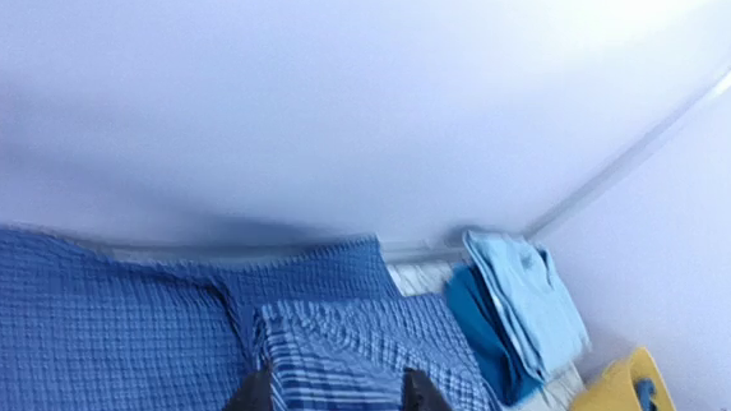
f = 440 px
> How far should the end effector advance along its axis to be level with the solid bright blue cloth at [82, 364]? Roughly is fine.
9 cm from the fingertips.
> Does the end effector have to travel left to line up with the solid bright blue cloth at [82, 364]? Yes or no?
yes
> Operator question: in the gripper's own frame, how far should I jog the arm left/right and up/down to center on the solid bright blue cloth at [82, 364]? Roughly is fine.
It's 17 cm to the left and 13 cm down.
